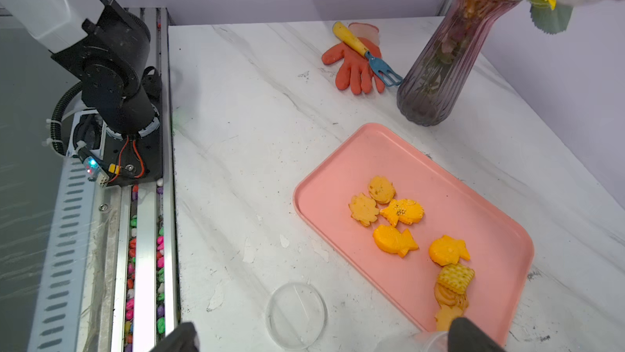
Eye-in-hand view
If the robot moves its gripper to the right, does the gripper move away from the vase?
no
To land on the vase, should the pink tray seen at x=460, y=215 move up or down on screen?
up
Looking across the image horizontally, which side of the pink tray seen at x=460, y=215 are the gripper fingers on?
left
